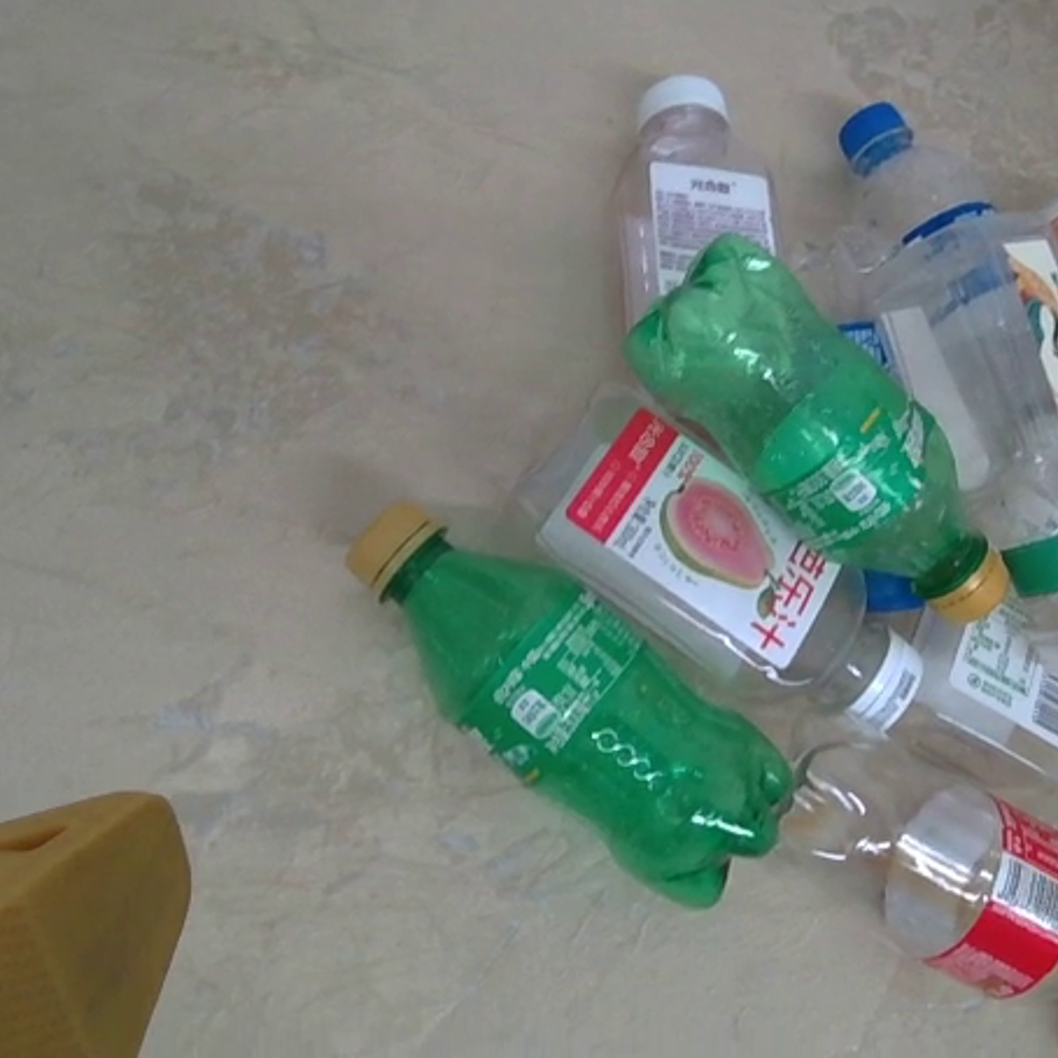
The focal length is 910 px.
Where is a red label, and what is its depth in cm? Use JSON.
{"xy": [979, 884], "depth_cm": 28.6}
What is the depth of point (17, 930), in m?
0.072
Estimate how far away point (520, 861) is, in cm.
30.7
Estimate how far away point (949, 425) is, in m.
0.338
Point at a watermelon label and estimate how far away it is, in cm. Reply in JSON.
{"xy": [700, 541], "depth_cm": 31.3}
